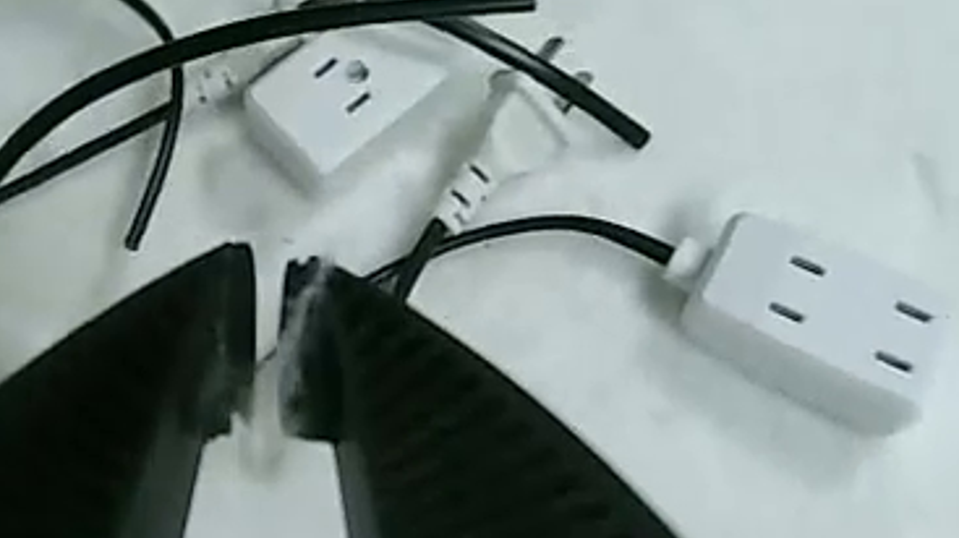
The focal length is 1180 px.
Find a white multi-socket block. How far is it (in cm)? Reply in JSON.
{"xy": [808, 314], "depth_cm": 23.9}
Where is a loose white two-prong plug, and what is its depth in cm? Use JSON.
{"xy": [526, 113], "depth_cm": 26.3}
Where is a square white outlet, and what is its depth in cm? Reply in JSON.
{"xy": [335, 105], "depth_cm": 26.4}
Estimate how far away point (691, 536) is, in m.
0.240
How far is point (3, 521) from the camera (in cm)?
9.0
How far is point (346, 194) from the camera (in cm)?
27.7
